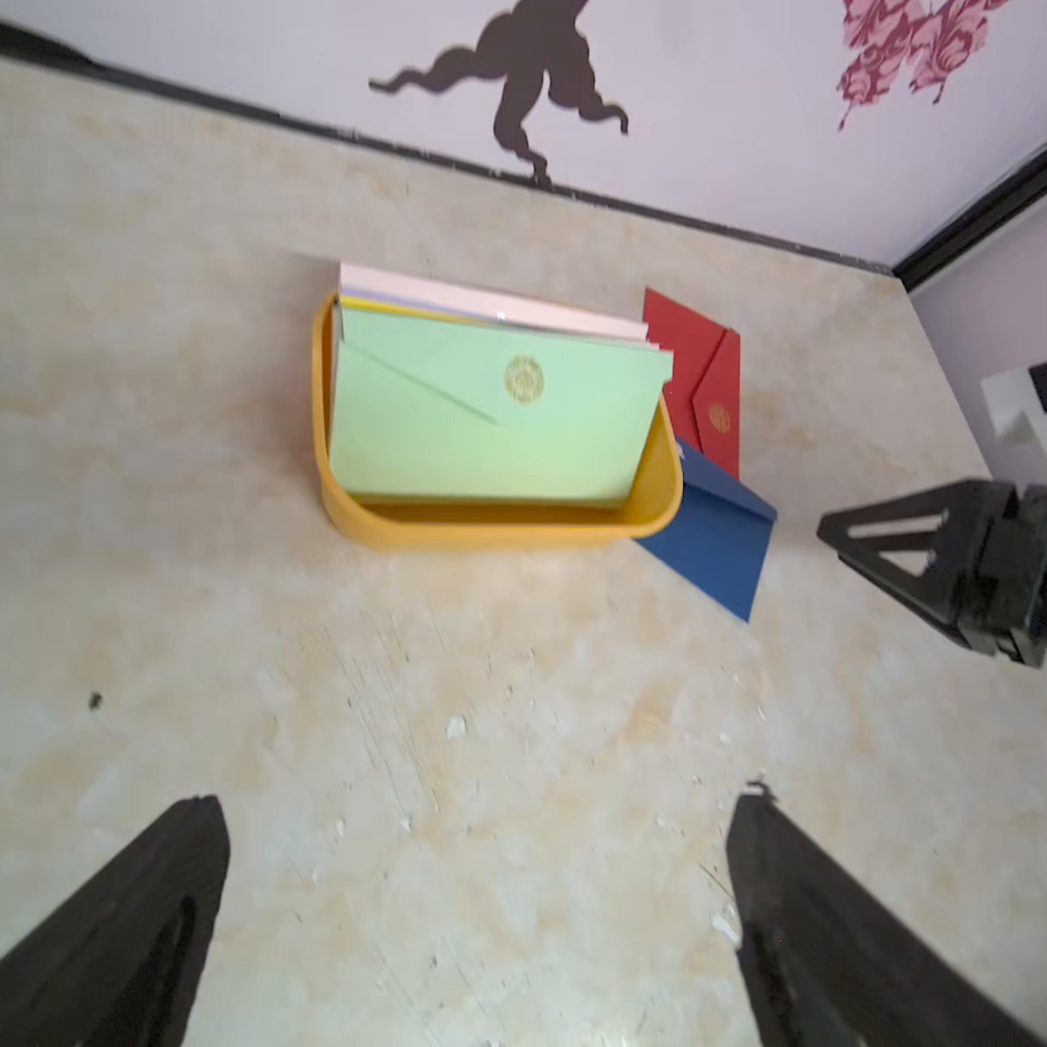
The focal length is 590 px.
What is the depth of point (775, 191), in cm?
66.8
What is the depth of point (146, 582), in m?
0.321
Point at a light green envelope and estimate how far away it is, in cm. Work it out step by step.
Position in the image: (470, 408)
Endpoints: (485, 499), (505, 327)
Apparent size = sqrt((505 - 485)^2 + (499 - 327)^2) = 173 px
True size: about 10.4 cm
Depth = focal length * true size / apparent size = 590 * 10.4 / 173 = 35.5 cm
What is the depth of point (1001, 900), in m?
0.445
